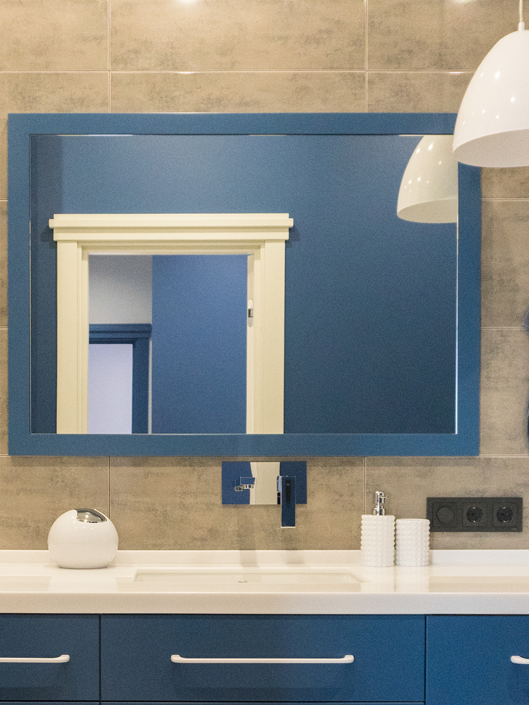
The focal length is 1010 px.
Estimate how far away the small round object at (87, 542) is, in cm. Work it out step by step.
Edges: (47, 539), (118, 539)
Physical span: about 15.8 cm
Span in the image = 118 - 47 = 71 px
Depth = focal length * physical span / span in the image = 1010 * 15.8 / 71 = 224.8 cm
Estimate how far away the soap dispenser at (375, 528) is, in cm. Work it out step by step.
Edges: (378, 491), (377, 567)
Physical span: about 17.2 cm
Span in the image = sqrt((378 - 377)^2 + (567 - 491)^2) = 76 px
Depth = focal length * physical span / span in the image = 1010 * 17.2 / 76 = 228.6 cm
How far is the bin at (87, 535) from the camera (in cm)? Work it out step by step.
Edges: (47, 539), (118, 539)
Physical span: about 15.8 cm
Span in the image = 118 - 47 = 71 px
Depth = focal length * physical span / span in the image = 1010 * 15.8 / 71 = 224.8 cm
